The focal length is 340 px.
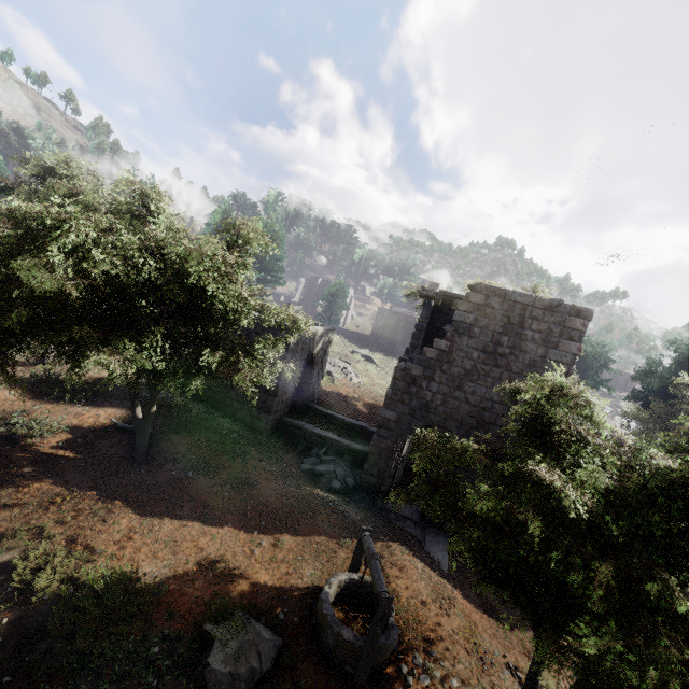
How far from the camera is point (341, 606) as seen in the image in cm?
878

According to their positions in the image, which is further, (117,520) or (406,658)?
(117,520)

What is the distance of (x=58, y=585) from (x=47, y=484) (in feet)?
11.8

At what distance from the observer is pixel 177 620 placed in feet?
23.8

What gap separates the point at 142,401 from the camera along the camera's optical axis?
587 inches

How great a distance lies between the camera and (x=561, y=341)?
1222 cm

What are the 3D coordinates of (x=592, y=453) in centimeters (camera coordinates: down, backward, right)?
(193, -607, 437)

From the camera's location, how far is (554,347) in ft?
40.5

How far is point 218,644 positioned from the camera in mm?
6840

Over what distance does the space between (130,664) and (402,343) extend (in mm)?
44491

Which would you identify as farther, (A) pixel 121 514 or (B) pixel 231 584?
(A) pixel 121 514

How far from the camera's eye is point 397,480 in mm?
15180

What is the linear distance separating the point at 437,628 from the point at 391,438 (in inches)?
248

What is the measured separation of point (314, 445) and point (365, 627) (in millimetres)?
8339

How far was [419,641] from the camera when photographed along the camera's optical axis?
8.40 meters

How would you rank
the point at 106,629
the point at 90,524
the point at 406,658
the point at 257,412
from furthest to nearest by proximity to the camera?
the point at 257,412 → the point at 90,524 → the point at 406,658 → the point at 106,629

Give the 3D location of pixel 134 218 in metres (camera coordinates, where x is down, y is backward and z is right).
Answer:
(-3.63, -9.90, -6.05)

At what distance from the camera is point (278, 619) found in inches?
313

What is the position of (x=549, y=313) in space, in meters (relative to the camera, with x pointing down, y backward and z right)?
(-1.10, -12.35, 7.35)

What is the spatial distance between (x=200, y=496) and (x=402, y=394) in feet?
26.2

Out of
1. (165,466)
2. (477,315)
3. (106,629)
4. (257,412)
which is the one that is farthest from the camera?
(257,412)

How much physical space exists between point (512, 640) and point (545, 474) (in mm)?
8261

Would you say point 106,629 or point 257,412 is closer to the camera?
point 106,629
